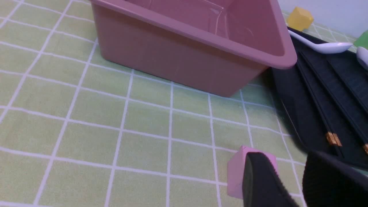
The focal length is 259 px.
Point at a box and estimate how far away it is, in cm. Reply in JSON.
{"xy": [186, 54], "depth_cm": 27.0}
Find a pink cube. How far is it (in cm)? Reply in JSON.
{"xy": [235, 175], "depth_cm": 24.1}
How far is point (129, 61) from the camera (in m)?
0.296
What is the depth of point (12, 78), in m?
0.247
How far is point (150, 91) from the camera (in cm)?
29.6
